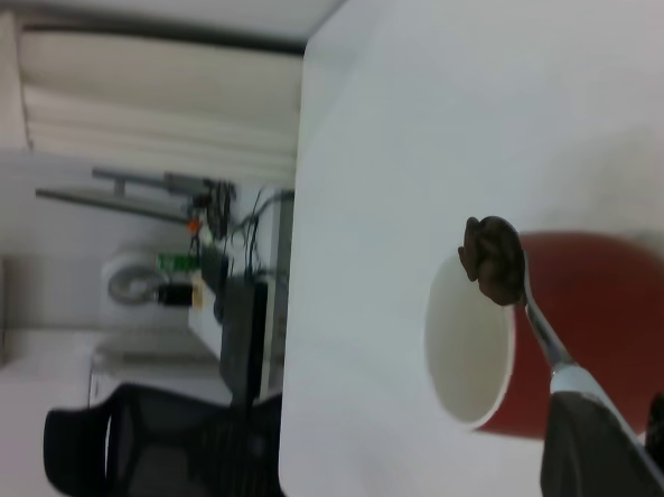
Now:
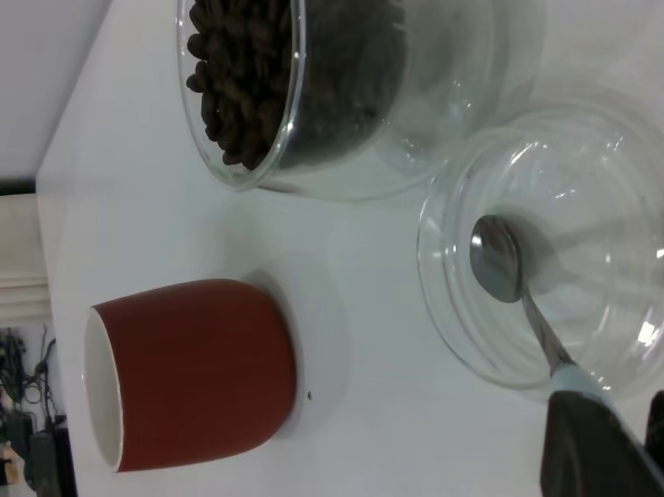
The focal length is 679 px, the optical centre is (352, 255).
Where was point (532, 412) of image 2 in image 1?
out of view
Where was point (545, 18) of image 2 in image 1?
out of view
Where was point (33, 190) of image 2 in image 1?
[301, 54]
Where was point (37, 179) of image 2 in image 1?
[308, 44]
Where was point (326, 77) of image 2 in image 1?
out of view
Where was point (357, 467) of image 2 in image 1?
out of view
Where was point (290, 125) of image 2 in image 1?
out of view
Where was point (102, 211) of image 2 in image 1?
[394, 99]
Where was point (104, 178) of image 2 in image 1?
[408, 65]
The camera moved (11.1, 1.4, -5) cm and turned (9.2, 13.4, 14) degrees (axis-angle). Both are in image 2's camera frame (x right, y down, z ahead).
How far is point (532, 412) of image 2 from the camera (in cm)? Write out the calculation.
Match in image 1: out of view, so can't triangulate
Depth by eye ≈ 21.9 cm
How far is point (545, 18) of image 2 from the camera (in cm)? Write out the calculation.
Match in image 1: out of view, so can't triangulate
Depth by eye ≈ 20.1 cm
